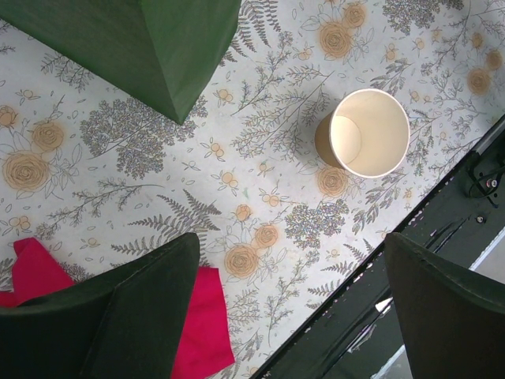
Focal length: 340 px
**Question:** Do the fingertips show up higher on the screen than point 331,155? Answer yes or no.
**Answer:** no

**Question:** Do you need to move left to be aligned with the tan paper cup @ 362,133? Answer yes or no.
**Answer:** no

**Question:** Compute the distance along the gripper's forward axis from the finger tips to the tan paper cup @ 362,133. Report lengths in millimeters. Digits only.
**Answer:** 248

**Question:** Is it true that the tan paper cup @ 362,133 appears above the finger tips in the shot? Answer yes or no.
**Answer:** yes

